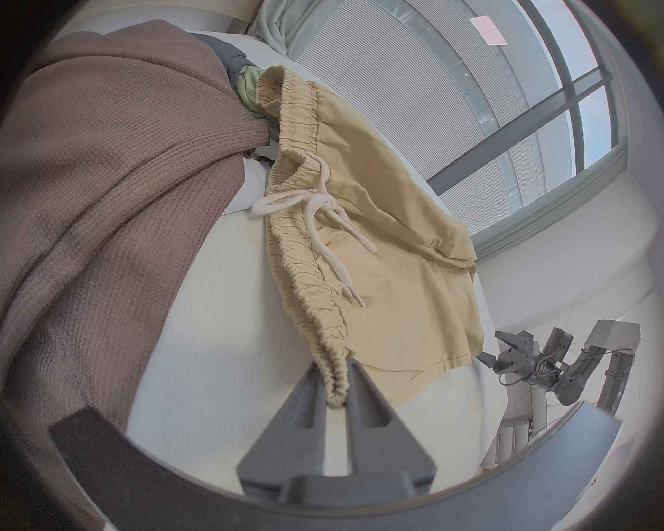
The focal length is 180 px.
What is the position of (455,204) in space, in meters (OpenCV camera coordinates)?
(1.069, -0.534, 1.317)

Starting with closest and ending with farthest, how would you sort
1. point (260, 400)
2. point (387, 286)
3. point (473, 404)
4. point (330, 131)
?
point (260, 400) → point (330, 131) → point (387, 286) → point (473, 404)

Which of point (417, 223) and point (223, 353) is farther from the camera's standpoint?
point (417, 223)

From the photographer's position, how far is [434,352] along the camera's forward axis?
185mm

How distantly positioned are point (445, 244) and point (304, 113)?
0.22 m

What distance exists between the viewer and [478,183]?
1122mm

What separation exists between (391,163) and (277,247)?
113 mm

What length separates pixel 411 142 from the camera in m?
1.05

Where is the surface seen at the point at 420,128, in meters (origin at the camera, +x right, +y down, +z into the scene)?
(0.600, -0.931, 0.953)

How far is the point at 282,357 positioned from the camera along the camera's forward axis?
92mm

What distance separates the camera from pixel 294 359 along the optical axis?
0.10 meters

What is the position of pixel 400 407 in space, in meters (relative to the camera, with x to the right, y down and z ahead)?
(0.060, 0.125, 0.127)

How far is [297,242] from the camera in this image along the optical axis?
0.11 meters

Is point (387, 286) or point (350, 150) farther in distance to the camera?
point (387, 286)

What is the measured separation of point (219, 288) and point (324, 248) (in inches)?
2.73

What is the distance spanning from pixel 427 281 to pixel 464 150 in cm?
147.3

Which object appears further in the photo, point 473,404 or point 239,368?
point 473,404

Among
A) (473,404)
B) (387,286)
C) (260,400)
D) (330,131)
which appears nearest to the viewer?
(260,400)

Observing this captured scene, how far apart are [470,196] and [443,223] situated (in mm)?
1575

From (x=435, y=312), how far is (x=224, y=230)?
250 mm

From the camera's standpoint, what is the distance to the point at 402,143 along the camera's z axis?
1.06 metres

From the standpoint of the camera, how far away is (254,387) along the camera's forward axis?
2.97 inches

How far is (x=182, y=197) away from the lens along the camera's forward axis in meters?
0.07
